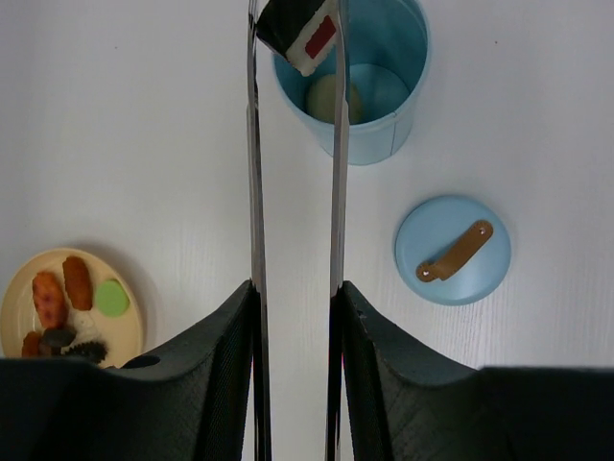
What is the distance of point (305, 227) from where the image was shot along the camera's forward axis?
409 mm

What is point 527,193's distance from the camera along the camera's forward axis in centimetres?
36.5

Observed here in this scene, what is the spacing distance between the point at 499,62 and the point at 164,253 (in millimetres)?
413

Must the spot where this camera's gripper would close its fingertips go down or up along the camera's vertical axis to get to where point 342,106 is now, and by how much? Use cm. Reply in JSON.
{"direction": "up", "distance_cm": 13.9}

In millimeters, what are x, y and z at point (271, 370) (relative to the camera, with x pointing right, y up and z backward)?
(-39, -152, -419)

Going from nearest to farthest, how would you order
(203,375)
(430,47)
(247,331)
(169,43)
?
(203,375) < (247,331) < (430,47) < (169,43)

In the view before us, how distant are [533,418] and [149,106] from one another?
0.489m

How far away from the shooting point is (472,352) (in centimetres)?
37.8

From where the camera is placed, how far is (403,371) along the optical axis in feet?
0.216

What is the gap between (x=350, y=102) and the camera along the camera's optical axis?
37.2 centimetres

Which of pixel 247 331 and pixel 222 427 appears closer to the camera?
pixel 222 427

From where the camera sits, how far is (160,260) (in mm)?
443

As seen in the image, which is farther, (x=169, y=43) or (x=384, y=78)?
(x=169, y=43)

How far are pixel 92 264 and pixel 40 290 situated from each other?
7.1 centimetres

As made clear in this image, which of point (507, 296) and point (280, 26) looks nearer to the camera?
point (280, 26)

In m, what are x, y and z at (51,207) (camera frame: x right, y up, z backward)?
(-0.324, 0.033, -0.471)

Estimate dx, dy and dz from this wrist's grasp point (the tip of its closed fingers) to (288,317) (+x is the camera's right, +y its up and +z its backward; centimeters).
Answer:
(-1.7, -7.2, -26.6)

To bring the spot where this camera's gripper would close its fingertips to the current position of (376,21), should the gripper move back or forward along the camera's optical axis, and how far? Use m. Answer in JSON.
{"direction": "forward", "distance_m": 0.141}

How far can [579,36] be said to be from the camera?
354 millimetres

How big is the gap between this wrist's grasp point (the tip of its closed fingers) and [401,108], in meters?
0.154

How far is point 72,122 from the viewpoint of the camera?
46.3 centimetres

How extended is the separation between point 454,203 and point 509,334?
143mm

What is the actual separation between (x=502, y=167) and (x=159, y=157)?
37.4 centimetres

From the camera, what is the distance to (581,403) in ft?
0.105

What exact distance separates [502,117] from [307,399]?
356mm

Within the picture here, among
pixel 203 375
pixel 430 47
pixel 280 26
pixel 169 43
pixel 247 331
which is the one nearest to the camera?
pixel 203 375

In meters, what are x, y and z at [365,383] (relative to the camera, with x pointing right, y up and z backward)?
(0.013, -0.034, -0.086)
